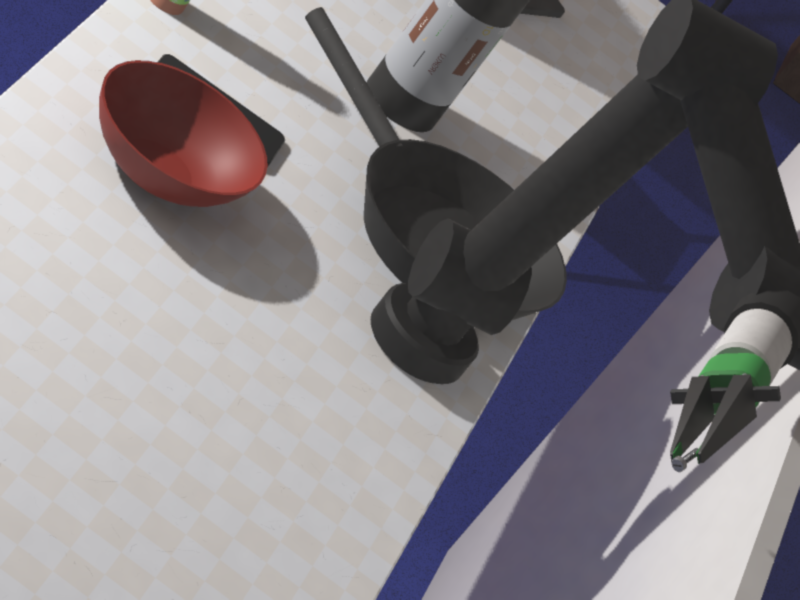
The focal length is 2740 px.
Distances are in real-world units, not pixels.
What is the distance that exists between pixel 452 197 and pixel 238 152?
30.5 centimetres

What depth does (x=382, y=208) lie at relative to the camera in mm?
2778

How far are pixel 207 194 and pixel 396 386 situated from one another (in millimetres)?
254

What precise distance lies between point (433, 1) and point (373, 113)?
0.146 m

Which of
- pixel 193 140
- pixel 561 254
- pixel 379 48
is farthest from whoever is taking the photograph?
pixel 379 48

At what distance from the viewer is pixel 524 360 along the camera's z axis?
4466 mm

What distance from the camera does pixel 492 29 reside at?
112.28 inches

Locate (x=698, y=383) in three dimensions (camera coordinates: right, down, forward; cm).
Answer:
(23.1, 6.5, 212.4)

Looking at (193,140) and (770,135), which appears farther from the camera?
(770,135)

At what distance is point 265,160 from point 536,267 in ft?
1.171

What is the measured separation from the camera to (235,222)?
2.621 metres

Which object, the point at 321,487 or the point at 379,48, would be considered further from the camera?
the point at 379,48

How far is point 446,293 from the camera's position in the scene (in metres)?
2.554

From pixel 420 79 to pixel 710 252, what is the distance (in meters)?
0.834

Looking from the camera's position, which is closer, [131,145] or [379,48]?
[131,145]

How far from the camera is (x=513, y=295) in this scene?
256.6 cm

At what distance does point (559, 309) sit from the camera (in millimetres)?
4639

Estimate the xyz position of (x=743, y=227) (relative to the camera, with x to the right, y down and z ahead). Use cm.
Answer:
(28.5, -6.0, 228.0)

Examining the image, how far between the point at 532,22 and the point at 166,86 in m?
0.739

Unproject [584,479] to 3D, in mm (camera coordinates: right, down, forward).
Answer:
(217, 211, 3231)

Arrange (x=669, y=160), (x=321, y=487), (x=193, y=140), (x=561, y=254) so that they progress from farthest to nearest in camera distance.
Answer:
1. (x=669, y=160)
2. (x=561, y=254)
3. (x=193, y=140)
4. (x=321, y=487)

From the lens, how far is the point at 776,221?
2280 millimetres

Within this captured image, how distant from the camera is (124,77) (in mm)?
2610
